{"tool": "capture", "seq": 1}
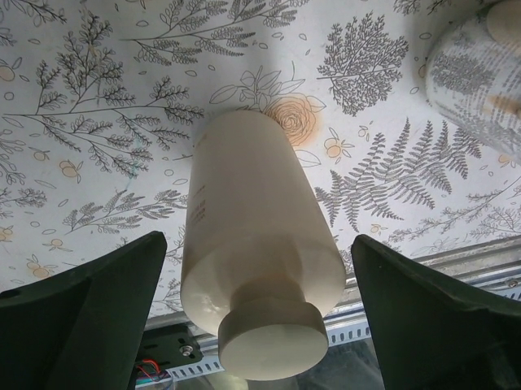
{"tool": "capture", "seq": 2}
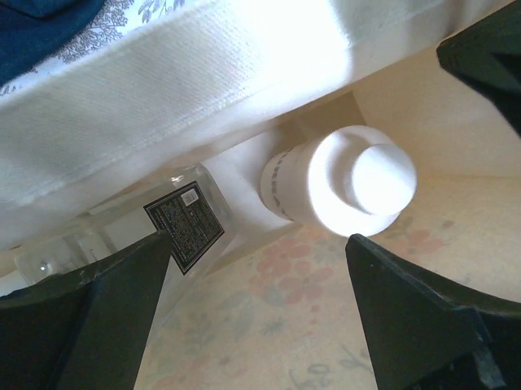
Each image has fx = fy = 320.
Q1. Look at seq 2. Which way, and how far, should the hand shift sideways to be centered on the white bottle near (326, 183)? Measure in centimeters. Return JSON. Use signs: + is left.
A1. {"left_cm": -3.9}

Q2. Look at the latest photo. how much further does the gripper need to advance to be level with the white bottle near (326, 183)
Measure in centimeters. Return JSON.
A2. {"estimate_cm": 4.0}

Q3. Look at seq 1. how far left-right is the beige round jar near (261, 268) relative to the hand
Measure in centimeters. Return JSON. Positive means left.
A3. {"left_cm": -0.3}

